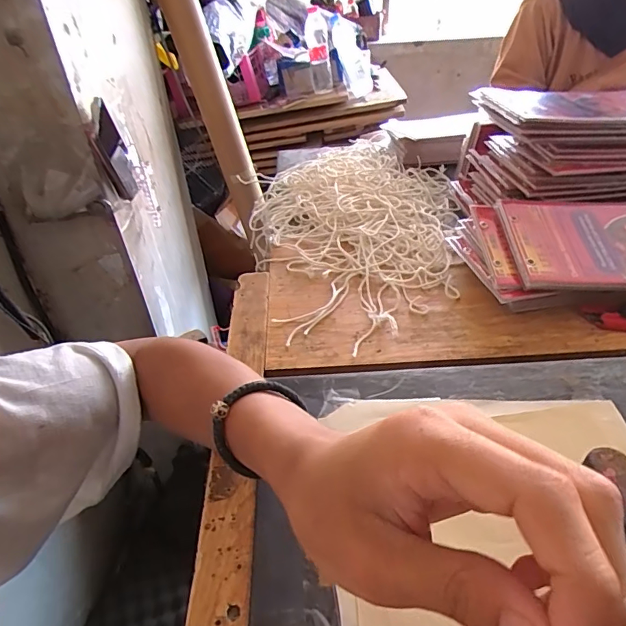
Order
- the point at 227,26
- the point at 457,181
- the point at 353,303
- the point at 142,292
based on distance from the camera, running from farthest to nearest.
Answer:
the point at 227,26 → the point at 142,292 → the point at 457,181 → the point at 353,303

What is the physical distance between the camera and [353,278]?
1.646 feet

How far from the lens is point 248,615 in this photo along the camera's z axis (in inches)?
10.43

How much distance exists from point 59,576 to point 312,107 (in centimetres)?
134.4

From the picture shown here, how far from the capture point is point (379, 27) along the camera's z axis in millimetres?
2164

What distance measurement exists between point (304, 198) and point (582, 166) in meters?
0.327

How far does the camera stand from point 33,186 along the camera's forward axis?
2.444 ft

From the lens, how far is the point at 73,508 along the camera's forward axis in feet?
1.261

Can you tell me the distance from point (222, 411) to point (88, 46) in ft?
2.376

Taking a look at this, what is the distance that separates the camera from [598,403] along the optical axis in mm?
356

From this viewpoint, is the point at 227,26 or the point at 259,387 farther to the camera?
the point at 227,26

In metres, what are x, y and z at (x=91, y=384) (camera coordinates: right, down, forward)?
(-0.160, 0.052, 0.339)

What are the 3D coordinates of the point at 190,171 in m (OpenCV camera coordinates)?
(-0.352, -0.405, 1.348)

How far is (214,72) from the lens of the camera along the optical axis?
48.03 inches

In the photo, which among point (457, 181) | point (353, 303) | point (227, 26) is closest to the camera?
point (353, 303)

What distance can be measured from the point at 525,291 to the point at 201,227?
110.1 centimetres

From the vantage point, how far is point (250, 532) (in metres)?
0.302

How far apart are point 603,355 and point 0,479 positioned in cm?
46.2

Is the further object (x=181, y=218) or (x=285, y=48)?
(x=285, y=48)

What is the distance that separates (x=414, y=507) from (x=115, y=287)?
84.3 cm

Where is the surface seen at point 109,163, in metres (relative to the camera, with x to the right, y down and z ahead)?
(-0.318, -0.234, 0.735)

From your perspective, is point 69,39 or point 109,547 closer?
point 69,39

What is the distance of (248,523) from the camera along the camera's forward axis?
1.006 feet
